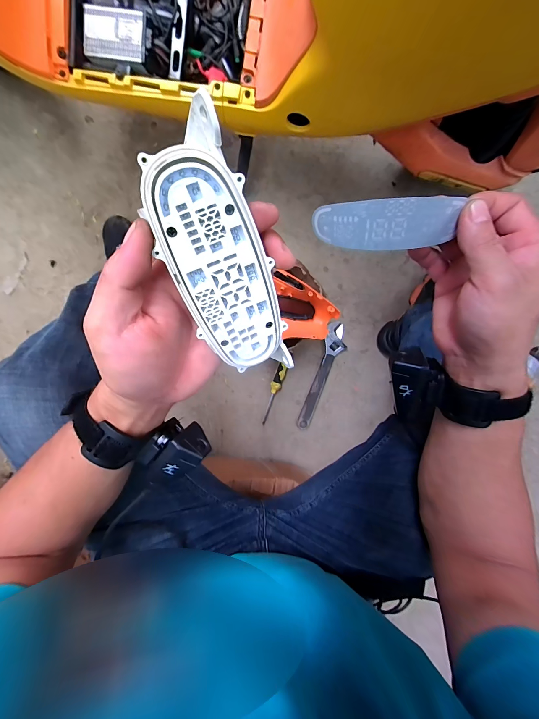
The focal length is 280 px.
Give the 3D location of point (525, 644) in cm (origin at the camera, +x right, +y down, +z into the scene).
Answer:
(18.5, 20.5, 20.2)

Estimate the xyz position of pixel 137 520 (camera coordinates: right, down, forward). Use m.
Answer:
(-0.160, 0.194, 0.337)

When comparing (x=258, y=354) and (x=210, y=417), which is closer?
(x=258, y=354)

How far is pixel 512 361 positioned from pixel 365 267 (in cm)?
62.5

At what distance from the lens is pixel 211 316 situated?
6.61 inches

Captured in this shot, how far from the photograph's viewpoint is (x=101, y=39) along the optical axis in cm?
46.3

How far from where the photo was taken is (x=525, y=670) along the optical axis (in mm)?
190

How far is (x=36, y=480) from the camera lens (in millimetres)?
226

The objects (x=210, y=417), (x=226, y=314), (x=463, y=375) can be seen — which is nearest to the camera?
(x=226, y=314)

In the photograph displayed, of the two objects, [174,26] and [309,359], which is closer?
[174,26]

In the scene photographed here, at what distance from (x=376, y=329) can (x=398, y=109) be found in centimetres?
47.0

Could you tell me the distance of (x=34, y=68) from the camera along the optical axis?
1.470 ft

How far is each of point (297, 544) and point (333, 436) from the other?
1.322ft

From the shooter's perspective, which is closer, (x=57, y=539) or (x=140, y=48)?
(x=57, y=539)

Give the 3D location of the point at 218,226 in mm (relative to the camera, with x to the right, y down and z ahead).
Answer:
(-26, -68, 143)

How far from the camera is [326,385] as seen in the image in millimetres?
795

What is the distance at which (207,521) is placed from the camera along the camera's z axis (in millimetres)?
393

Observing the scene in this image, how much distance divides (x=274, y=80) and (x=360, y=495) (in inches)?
25.38

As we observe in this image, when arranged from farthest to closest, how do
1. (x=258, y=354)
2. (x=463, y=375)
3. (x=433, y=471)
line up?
(x=433, y=471)
(x=463, y=375)
(x=258, y=354)

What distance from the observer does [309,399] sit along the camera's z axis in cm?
76.7

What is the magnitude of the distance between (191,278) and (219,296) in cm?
1.8

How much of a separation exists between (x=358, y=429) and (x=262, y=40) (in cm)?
80.3

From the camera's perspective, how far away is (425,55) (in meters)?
0.370
